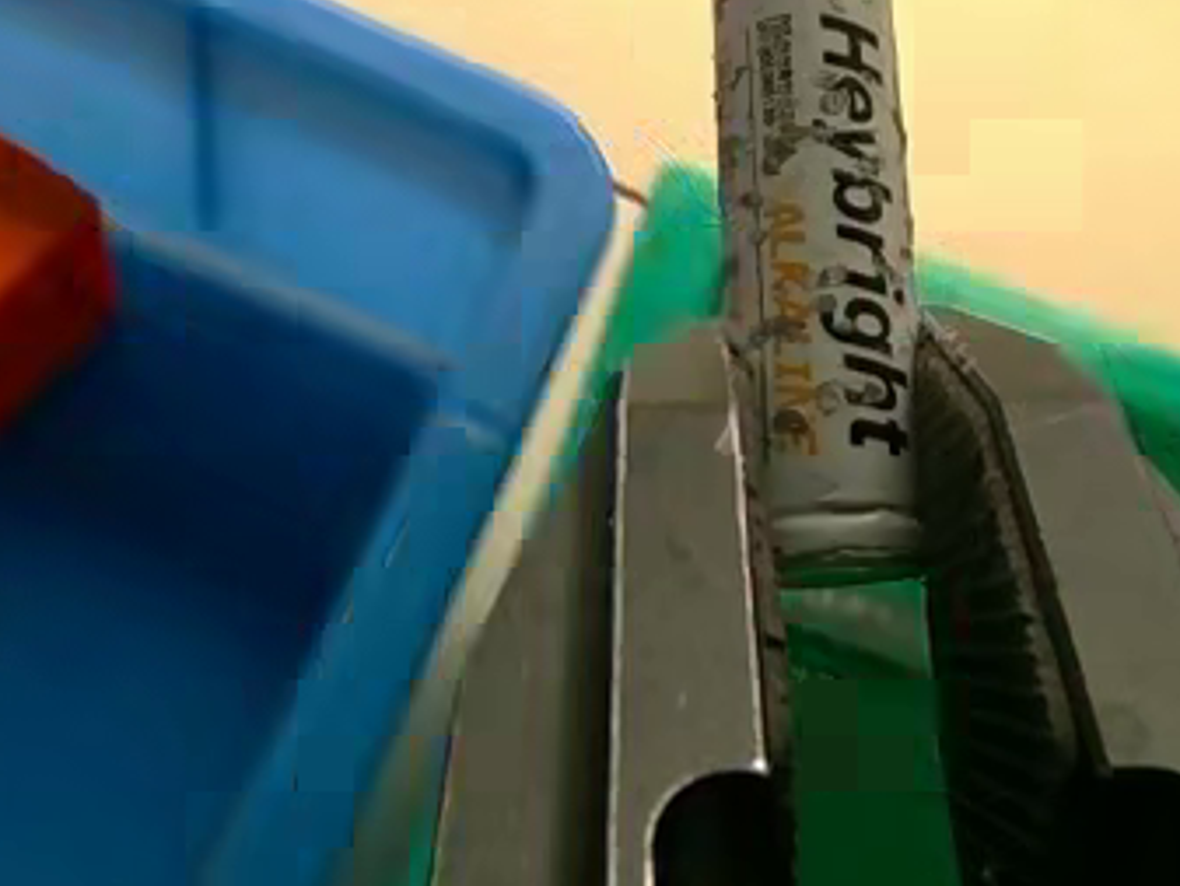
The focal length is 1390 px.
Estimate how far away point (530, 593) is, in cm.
6.8
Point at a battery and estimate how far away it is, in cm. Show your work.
Location: (817, 218)
Edges: (730, 259), (908, 250)
Size in pixels = sqrt((908 - 730)^2 + (259 - 250)^2) = 178 px
Physical size ≈ 1.3 cm
Depth = focal length * physical size / size in pixels = 1390 * 1.3 / 178 = 10.2 cm
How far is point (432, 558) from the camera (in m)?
0.150
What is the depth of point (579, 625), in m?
0.066
